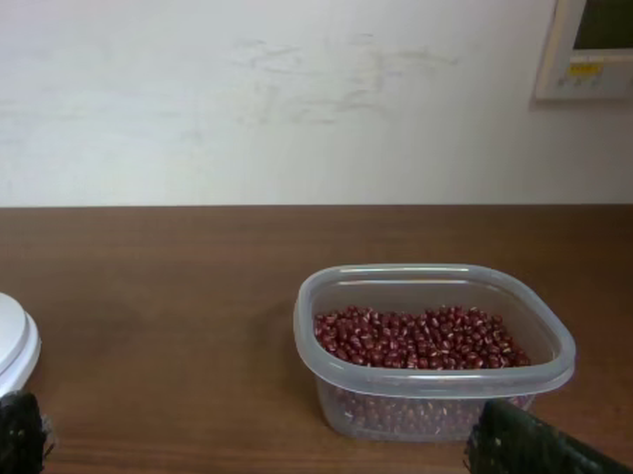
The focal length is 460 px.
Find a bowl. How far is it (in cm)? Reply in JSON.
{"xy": [386, 404], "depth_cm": 26.0}
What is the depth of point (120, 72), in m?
0.550
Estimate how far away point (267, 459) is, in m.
0.281
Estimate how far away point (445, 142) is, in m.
0.584
